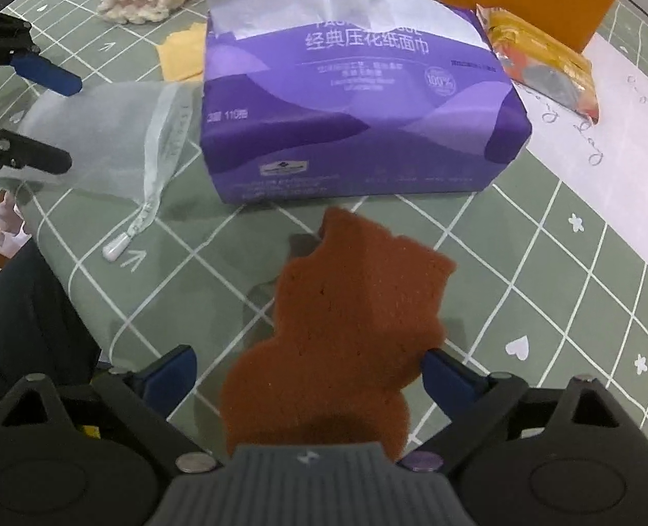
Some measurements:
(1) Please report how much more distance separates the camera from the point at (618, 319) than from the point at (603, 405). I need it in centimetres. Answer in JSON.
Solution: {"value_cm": 13}
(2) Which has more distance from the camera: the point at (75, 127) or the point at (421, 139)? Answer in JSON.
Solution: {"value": "point at (75, 127)"}
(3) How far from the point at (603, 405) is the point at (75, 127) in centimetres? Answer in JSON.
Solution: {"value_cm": 31}
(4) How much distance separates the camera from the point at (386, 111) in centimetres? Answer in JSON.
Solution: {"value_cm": 15}
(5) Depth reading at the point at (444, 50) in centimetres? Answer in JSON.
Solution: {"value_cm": 15}
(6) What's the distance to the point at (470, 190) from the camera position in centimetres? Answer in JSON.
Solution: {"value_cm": 21}
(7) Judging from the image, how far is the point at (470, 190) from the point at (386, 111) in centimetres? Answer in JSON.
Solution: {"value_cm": 9}
